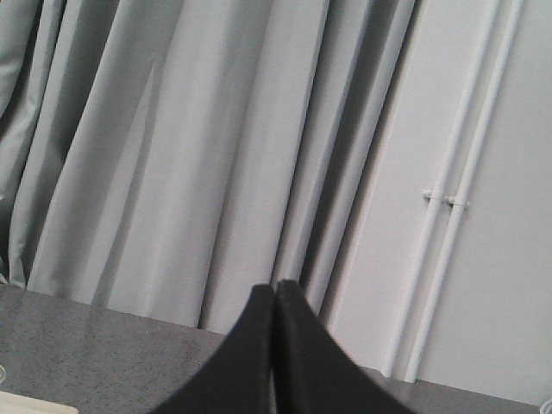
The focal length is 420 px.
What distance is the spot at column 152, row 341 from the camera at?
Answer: 25 inches
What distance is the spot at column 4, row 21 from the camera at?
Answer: 26 inches
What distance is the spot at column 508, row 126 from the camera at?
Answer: 31 inches
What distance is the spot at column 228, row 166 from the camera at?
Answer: 30 inches
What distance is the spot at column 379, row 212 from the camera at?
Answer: 31 inches
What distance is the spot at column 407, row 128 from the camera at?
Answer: 31 inches
